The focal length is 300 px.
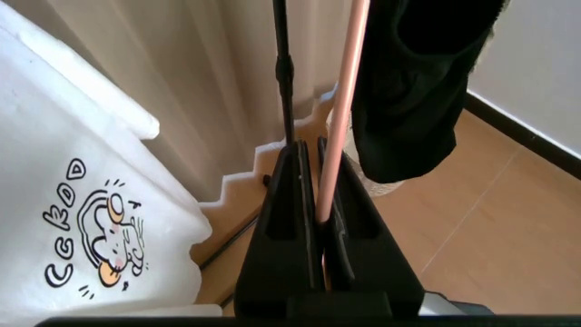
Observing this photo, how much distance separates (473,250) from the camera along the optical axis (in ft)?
3.955

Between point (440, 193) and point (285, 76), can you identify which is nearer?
point (285, 76)

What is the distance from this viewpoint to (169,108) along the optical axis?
2.492ft

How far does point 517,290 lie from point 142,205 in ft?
4.406

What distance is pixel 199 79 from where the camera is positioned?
76.0 cm

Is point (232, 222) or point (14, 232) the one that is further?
point (232, 222)

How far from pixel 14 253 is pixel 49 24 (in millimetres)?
329

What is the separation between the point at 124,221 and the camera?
1.722 feet

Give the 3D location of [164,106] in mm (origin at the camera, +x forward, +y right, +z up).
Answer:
(745, -312, 145)

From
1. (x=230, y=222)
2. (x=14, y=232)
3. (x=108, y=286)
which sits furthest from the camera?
(x=230, y=222)

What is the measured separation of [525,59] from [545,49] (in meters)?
0.073

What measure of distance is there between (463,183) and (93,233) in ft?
4.700

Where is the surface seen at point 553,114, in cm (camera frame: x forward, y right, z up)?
(127.9, 115.8, 21.5)

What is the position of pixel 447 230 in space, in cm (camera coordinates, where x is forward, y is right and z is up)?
(125.3, 67.9, -28.2)

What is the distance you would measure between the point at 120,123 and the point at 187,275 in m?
0.461

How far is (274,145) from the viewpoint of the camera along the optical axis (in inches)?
50.30

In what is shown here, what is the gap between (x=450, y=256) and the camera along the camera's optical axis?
1.199m

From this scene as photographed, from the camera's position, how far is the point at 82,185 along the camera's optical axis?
42.0 cm

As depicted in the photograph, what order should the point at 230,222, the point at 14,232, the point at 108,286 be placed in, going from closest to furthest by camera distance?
the point at 14,232 < the point at 108,286 < the point at 230,222

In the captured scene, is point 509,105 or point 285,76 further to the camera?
point 509,105

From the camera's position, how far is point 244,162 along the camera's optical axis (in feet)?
3.896

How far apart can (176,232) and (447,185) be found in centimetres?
119.2

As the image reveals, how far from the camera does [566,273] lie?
1129 mm
